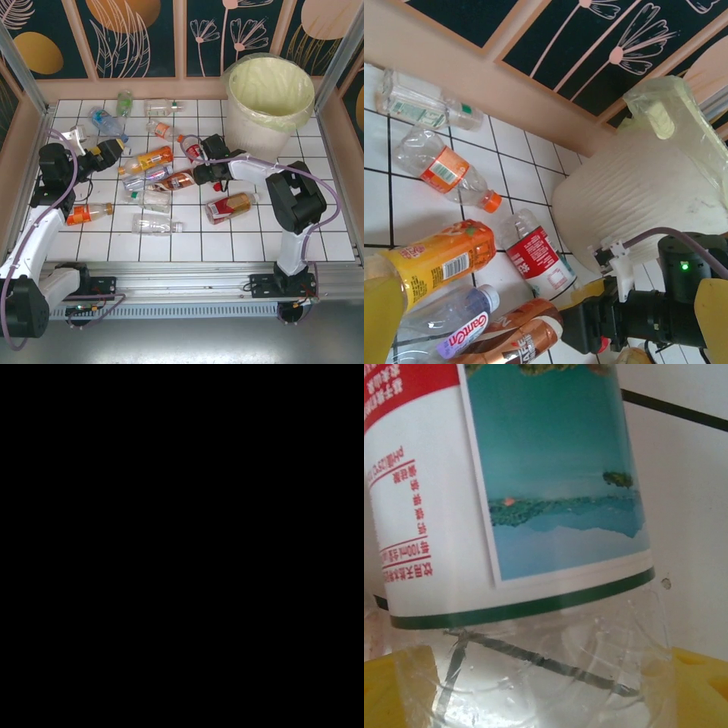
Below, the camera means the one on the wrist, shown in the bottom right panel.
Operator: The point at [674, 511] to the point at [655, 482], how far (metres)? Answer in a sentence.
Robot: A string stretched from the point at [674, 511] to the point at [655, 482] would measure 0.012 m.
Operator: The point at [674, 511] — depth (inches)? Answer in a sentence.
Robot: The distance from the camera to the point at [674, 511] is 4.4 in.
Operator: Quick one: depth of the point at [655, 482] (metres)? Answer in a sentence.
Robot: Seen from the camera, the point at [655, 482] lies at a depth of 0.112 m.
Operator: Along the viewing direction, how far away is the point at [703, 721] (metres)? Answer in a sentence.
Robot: The depth of the point at [703, 721] is 0.063 m.
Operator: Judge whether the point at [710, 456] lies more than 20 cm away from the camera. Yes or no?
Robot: no
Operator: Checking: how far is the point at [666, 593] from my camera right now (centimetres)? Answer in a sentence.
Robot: The z-distance from the camera to the point at [666, 593] is 11.2 cm.
